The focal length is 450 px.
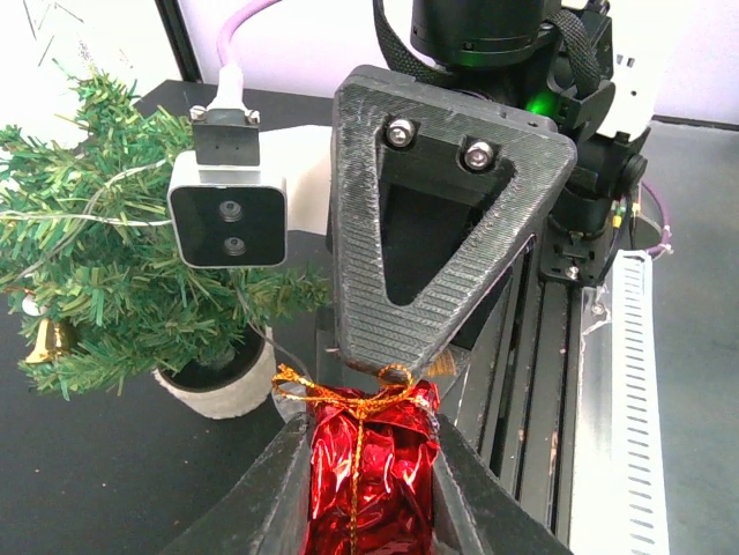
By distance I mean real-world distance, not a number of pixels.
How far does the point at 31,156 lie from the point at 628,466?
476 millimetres

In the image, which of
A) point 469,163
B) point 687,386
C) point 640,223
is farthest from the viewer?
point 640,223

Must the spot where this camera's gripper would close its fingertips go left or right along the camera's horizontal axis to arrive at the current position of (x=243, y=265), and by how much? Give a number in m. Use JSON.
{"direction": "left", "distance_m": 0.054}

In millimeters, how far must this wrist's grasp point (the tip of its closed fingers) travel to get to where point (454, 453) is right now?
27

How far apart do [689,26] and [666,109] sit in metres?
0.12

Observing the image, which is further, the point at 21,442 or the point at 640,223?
the point at 640,223

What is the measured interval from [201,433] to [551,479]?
0.31 metres

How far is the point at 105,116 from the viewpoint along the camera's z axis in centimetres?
23.9

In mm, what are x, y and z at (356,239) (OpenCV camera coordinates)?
(-3, -9, 102)

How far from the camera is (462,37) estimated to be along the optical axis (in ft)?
0.58

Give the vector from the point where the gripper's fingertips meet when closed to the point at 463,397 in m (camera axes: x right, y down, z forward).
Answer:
(0.088, 0.077, 0.335)

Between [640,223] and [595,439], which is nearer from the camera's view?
[595,439]

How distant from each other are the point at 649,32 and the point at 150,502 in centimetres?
56.7

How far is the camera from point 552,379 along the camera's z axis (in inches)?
17.12

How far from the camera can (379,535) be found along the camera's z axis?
3.03 inches

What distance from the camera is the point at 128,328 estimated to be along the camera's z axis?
0.962 ft

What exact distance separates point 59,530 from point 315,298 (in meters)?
0.29

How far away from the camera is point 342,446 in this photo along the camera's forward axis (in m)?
0.08

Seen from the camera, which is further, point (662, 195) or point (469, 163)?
point (662, 195)

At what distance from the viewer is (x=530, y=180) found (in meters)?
0.11

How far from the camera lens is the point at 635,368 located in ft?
1.43

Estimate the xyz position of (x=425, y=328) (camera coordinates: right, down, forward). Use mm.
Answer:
(11, 10, 93)

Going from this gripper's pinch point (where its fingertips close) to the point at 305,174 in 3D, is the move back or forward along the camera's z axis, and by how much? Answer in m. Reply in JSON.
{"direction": "forward", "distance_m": 0.079}

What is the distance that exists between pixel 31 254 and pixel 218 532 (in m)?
0.26

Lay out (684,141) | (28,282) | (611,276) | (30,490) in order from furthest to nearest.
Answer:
(684,141)
(611,276)
(30,490)
(28,282)

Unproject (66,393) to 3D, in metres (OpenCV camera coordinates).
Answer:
(-0.175, 0.064, 0.257)

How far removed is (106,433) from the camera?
0.42 metres
